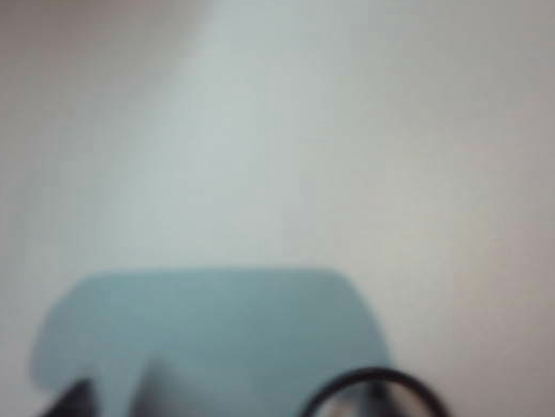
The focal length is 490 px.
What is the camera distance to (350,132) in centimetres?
11.3

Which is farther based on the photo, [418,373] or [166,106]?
[166,106]

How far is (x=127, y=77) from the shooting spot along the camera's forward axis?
125 millimetres

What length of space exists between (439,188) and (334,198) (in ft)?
0.075

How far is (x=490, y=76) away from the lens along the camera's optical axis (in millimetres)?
109

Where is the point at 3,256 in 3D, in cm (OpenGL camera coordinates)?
(-6.9, -1.2, -12.3)

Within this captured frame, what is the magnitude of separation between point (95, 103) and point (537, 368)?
0.388ft

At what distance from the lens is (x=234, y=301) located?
111 millimetres

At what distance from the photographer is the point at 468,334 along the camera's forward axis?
0.333 feet

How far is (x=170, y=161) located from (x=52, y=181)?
0.104 feet

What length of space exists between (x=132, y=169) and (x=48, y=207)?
2.4 centimetres

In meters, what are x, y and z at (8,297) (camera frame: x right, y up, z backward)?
(-0.067, -0.022, -0.121)

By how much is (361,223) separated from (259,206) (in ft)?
0.078

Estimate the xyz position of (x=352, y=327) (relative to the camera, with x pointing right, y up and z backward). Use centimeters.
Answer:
(1.6, -2.6, -10.6)

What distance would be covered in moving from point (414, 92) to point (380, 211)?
1.12 inches

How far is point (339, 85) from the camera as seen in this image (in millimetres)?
115

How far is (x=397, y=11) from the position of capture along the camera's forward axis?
115 mm

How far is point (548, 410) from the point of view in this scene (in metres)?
0.097

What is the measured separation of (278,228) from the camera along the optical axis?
112 mm
